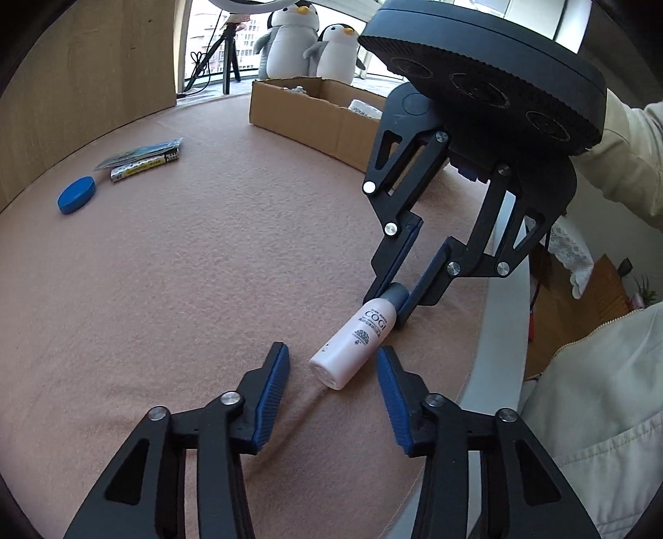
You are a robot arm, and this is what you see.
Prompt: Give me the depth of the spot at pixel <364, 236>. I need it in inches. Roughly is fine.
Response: Along the camera's viewing axis, the spot at pixel <364, 236> is 8 inches out.

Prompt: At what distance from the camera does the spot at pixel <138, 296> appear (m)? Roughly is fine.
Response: Along the camera's viewing axis, the spot at pixel <138, 296> is 0.13 metres out.

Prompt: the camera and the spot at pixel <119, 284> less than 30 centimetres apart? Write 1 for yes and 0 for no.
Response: 1

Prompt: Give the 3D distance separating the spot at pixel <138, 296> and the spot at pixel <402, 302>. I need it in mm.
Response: Measured point to point, the spot at pixel <138, 296> and the spot at pixel <402, 302> are 158 millimetres apart.

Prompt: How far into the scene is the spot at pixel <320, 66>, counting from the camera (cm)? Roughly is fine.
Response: Along the camera's viewing axis, the spot at pixel <320, 66> is 47 centimetres out.

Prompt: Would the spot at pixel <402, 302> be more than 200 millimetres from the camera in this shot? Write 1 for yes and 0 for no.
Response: 0

